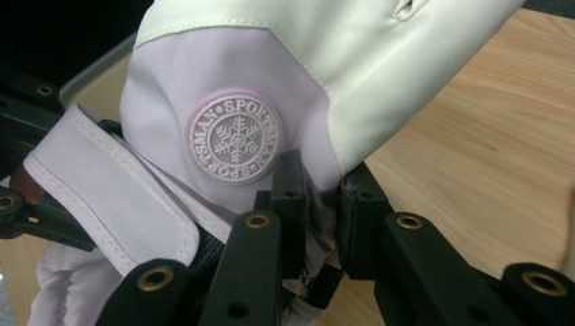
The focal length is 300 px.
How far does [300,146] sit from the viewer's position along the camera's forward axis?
0.306 feet

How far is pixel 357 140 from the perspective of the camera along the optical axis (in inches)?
3.39

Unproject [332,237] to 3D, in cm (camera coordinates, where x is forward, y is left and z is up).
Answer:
(9.4, -1.5, -2.4)

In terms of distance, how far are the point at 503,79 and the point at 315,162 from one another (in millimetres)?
301

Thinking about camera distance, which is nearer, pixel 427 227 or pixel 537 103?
pixel 427 227

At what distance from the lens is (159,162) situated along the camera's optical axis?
0.088 meters

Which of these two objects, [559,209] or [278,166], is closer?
[278,166]

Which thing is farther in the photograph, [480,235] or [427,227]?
[480,235]

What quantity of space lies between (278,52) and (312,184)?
0.040 meters

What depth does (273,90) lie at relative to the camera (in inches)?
3.34

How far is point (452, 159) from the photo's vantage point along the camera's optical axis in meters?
0.261

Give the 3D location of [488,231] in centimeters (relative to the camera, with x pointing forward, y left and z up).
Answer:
(22.5, -15.5, -5.3)

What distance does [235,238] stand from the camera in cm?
6.3

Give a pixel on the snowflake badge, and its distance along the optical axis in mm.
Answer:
[233,136], 85 mm

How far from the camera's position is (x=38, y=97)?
0.123 m

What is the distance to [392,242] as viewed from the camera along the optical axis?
6.7 centimetres

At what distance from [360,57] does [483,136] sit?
0.242m

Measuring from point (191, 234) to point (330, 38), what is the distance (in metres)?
0.066
